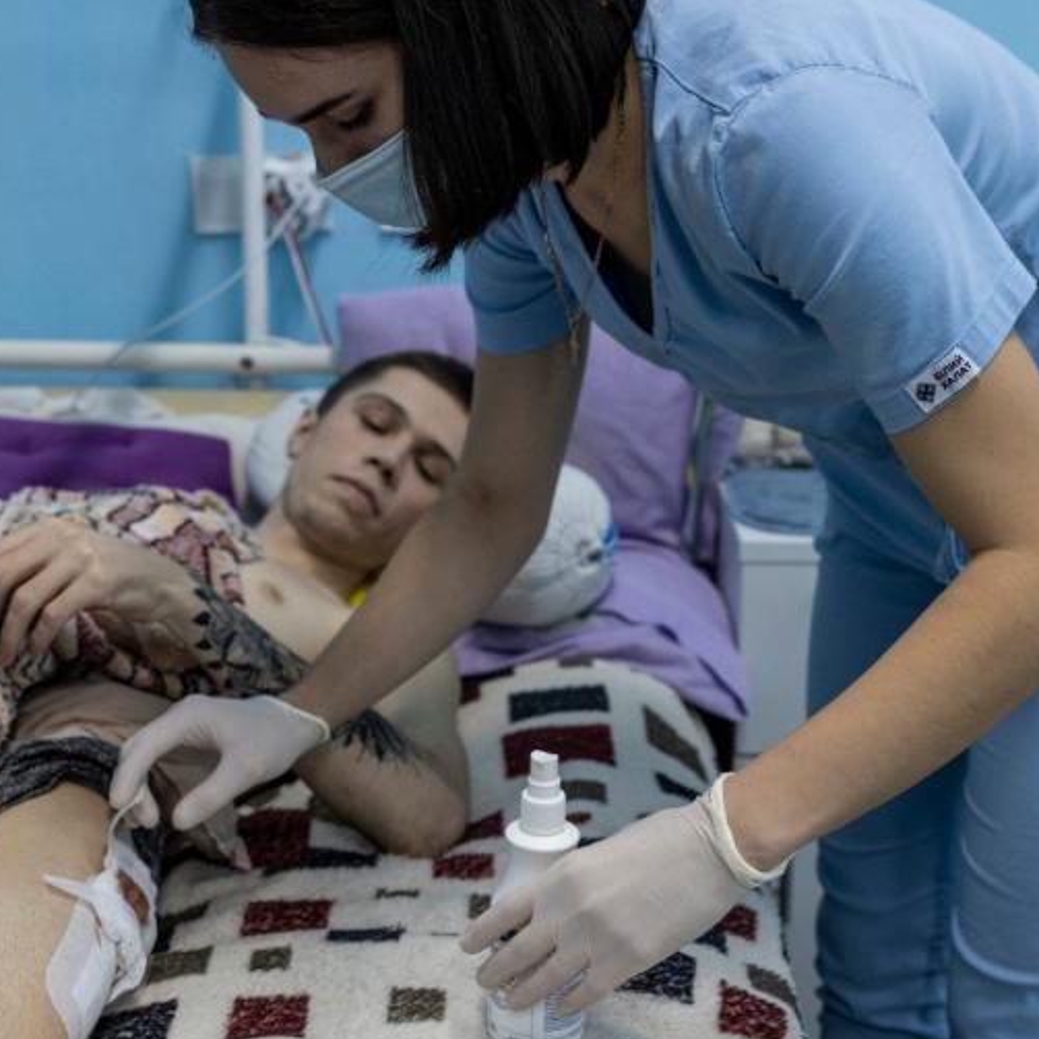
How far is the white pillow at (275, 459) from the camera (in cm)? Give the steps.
Edges: (301, 391), (252, 512)
Real span ≈ 18.1 cm
Span in the image = √((301 - 252)² + (512 - 391)²) = 131 px
Focal length ≈ 1480 px
Depth = focal length · real span / span in the image = 1480 · 18.1 / 131 = 204.5 cm
